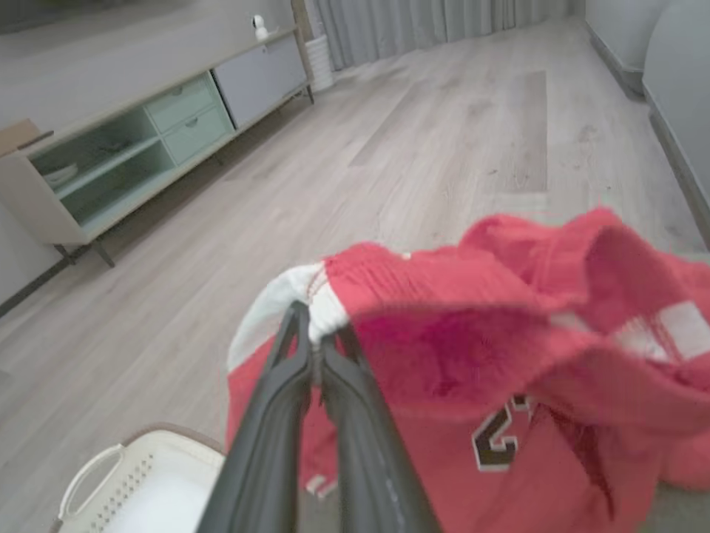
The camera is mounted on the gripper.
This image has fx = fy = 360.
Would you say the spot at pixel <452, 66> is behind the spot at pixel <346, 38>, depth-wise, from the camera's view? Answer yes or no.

No.

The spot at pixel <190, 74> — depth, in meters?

1.63 meters.

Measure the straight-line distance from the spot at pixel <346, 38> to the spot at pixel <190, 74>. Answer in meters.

2.20 meters.

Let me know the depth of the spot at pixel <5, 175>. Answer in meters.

1.15 meters.

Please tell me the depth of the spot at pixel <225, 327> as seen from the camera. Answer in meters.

0.91 meters.

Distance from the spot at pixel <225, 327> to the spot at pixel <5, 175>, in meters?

1.06 meters.

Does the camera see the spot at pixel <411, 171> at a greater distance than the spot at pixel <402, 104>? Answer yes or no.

No.

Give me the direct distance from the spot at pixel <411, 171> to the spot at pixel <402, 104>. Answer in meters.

0.88 meters.

